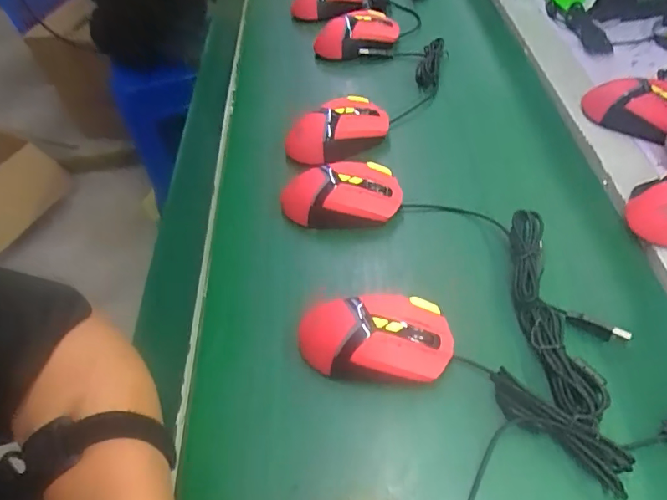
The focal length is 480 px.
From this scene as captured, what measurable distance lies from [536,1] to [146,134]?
963 millimetres

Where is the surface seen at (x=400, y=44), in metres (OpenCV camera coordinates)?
(0.099, -0.302, 0.694)

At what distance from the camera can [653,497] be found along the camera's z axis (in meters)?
0.308

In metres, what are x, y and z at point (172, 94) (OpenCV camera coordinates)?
(-0.392, -0.381, 1.187)

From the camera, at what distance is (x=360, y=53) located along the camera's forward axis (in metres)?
0.712

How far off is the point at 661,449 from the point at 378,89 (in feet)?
1.944

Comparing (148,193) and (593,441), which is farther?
(148,193)

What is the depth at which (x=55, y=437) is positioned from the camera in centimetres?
29.6

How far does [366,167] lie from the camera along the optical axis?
0.491 m

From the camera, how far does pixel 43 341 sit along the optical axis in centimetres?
32.7

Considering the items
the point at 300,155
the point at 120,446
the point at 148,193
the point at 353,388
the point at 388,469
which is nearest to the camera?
the point at 120,446

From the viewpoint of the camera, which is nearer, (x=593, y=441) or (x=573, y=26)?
(x=593, y=441)

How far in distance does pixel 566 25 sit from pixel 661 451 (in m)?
0.651

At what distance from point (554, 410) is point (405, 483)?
11.4 cm

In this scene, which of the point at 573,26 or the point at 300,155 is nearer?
the point at 300,155

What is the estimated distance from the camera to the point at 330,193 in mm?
470

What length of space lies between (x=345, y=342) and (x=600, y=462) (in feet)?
0.623

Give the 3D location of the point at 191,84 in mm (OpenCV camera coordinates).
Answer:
(-349, -409, 1190)

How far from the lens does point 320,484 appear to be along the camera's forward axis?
329 millimetres

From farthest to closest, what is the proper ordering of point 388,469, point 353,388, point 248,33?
point 248,33 > point 353,388 > point 388,469

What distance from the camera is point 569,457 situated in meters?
0.318

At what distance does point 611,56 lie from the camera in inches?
25.38

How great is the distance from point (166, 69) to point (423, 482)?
1.203 metres
